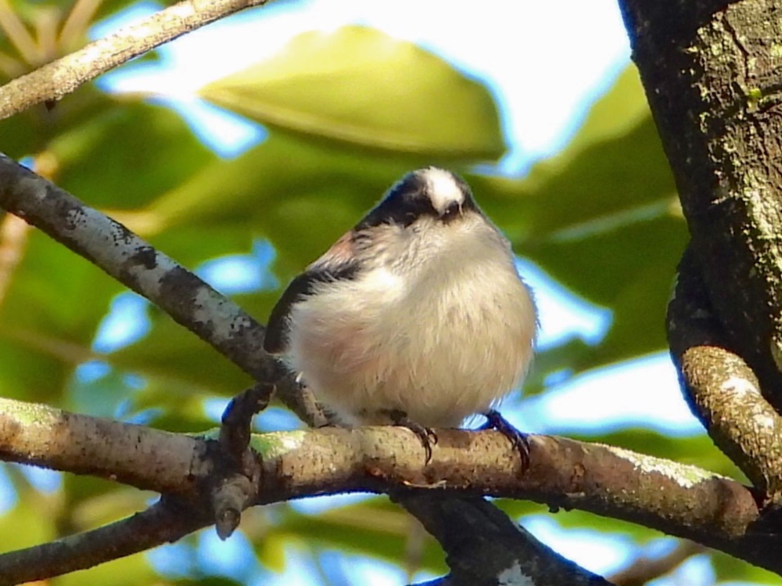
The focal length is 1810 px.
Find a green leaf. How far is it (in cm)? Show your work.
Location: (365, 96)
Edge pixels: (207, 85), (497, 115)
Apparent size = √((497 − 207)² + (115 − 85)²) = 292 px
True size ≈ 7.0 cm
Distance = focal length × true size / apparent size = 1810 × 7.0 / 292 = 43.4 cm
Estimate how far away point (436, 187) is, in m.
0.47
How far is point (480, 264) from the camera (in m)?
0.45
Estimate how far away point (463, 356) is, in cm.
43.6
